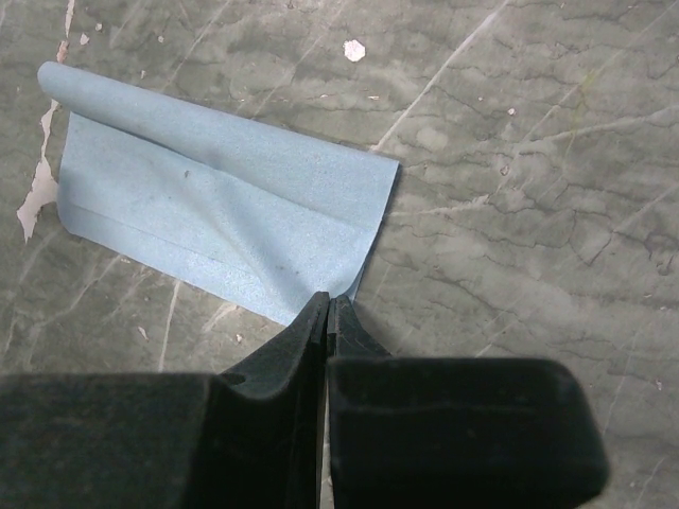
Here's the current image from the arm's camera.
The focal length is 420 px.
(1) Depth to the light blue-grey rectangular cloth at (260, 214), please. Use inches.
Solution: Around 6.1 in.
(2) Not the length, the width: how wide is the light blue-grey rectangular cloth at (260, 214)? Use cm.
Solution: It's about 6.8 cm across.
